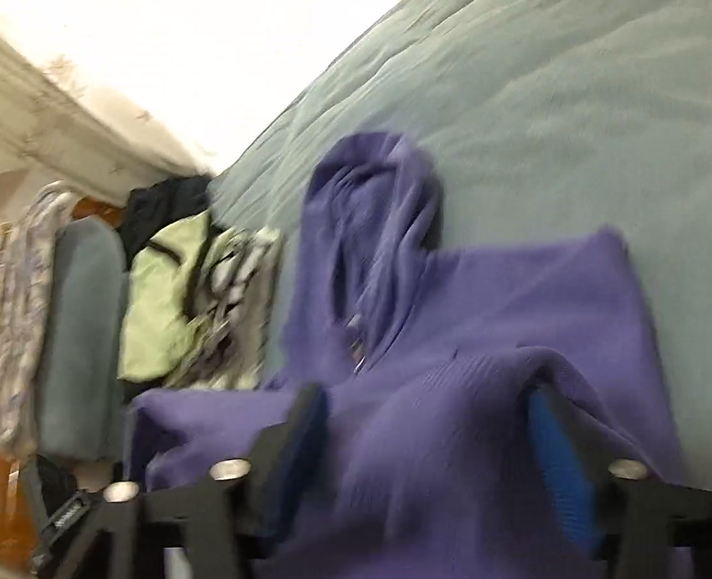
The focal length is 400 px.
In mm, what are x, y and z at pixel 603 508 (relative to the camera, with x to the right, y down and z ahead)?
(47, 44, 59)

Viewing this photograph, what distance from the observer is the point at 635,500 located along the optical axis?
0.06m

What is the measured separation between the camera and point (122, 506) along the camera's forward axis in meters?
0.06

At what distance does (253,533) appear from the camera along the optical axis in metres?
0.06

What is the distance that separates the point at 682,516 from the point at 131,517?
10.9 centimetres

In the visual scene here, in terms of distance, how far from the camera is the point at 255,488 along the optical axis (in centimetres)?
7.4

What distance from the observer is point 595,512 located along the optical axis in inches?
2.30

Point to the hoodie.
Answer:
(476,342)

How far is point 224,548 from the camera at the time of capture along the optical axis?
58 mm

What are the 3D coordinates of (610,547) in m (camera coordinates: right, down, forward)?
(0.045, 0.049, 0.051)

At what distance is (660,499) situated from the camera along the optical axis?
0.177 feet

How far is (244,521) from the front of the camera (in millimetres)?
67
